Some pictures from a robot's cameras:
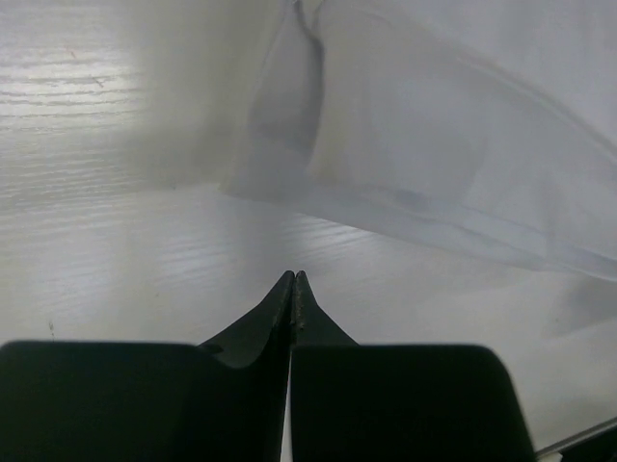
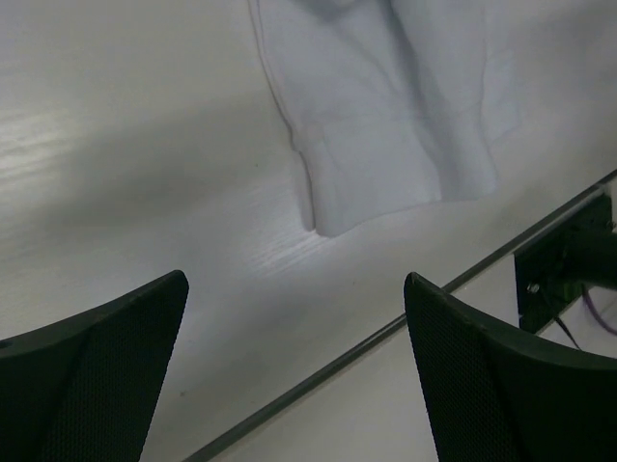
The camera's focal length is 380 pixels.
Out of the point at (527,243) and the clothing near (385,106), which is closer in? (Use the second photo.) the clothing near (385,106)
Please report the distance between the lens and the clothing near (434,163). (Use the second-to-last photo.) around 212 millimetres
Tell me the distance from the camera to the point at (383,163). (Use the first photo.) around 202 millimetres
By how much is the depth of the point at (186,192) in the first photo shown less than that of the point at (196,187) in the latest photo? 45 millimetres
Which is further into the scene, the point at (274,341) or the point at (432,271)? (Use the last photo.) the point at (432,271)
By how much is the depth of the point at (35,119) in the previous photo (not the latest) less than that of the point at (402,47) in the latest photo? 134 millimetres
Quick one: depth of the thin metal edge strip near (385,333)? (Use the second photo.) around 320 millimetres
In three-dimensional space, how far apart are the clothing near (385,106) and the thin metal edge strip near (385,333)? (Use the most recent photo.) around 183 millimetres
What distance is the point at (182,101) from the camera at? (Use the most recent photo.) around 210 millimetres
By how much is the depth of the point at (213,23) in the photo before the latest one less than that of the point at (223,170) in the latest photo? 76 millimetres
